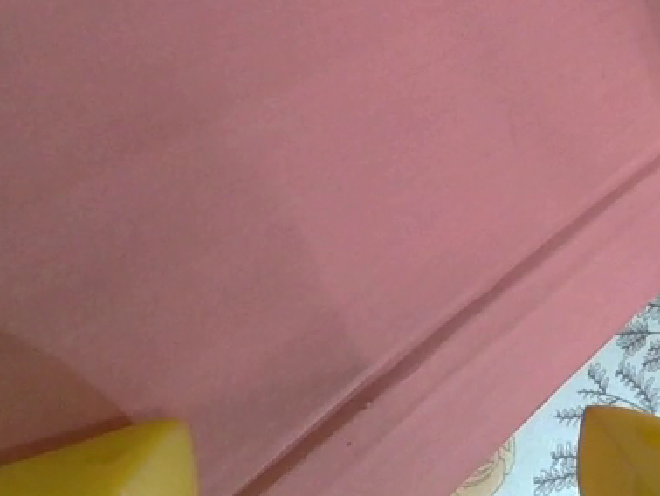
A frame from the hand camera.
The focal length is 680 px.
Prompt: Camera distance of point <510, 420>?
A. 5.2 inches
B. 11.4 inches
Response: A. 5.2 inches

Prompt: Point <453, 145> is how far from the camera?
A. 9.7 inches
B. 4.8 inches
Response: B. 4.8 inches

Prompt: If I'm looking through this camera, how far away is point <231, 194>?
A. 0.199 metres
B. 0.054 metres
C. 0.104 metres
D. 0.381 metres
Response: C. 0.104 metres

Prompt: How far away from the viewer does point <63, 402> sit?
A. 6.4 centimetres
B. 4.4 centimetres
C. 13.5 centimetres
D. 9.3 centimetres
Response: D. 9.3 centimetres

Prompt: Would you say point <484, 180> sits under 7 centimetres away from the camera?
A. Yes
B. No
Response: B. No

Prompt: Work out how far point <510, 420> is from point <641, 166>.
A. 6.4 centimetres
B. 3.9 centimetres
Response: A. 6.4 centimetres

